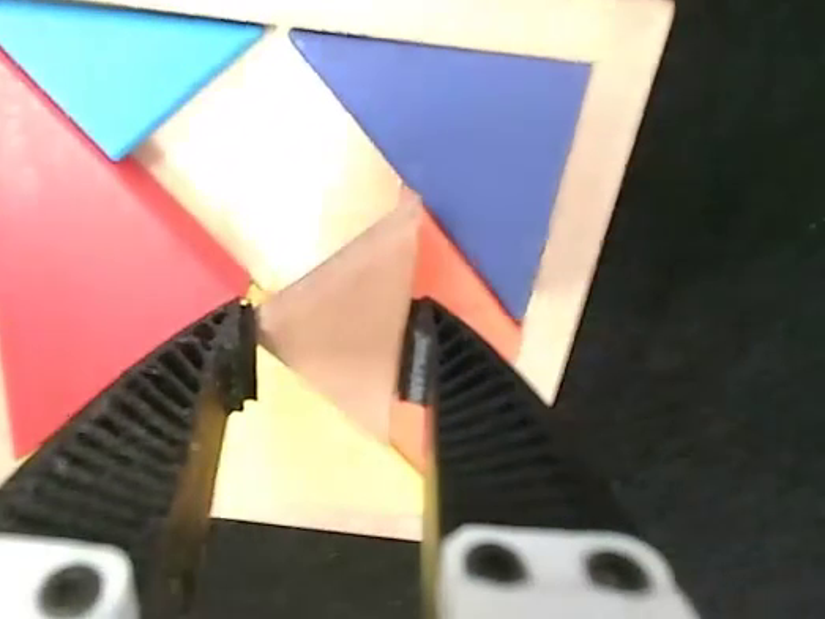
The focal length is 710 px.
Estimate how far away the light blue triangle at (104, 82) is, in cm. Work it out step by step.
Actual size ~ 2.3 cm
Endpoints: (97, 144), (114, 6)
Size in pixels = sqrt((114 - 97)**2 + (144 - 6)**2) = 139 px
Depth = focal length * actual size / size in pixels = 710 * 2.3 / 139 = 11.7 cm
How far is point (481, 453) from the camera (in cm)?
9.3
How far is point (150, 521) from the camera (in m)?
0.08
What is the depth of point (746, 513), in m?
0.16
